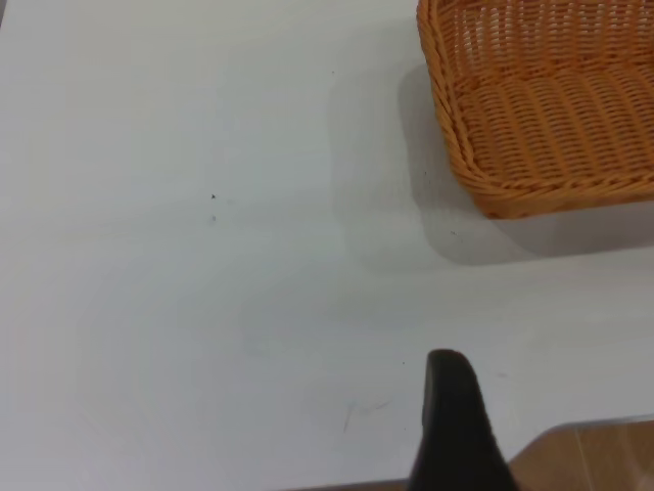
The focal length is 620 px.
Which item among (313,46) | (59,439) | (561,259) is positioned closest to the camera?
(59,439)

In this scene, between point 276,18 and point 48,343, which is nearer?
point 48,343

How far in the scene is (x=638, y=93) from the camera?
0.51 metres

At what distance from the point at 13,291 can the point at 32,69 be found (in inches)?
8.80

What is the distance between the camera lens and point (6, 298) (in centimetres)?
47.5

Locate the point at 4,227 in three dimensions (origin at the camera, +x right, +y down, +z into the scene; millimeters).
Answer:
(-262, -20, 503)

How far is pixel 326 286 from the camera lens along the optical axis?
0.47 metres

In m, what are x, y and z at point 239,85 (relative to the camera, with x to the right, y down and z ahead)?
(-0.084, -0.149, 0.557)

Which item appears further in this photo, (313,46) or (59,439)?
(313,46)

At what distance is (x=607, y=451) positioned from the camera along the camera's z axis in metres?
0.40

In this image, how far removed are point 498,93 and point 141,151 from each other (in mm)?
302

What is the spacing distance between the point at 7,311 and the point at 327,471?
10.43 inches

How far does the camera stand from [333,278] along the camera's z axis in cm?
46.9

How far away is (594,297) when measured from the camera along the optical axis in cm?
45.2

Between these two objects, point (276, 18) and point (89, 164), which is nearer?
point (89, 164)

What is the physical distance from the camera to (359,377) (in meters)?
0.43

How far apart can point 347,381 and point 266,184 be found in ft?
0.58

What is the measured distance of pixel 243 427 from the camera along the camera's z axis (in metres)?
0.42

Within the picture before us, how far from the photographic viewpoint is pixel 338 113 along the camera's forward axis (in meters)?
0.54

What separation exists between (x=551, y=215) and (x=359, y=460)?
235mm

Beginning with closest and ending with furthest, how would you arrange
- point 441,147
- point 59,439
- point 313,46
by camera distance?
point 59,439 < point 441,147 < point 313,46

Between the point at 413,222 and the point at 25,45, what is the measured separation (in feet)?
1.32

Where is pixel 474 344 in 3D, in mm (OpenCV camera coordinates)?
(99, 64, 440)
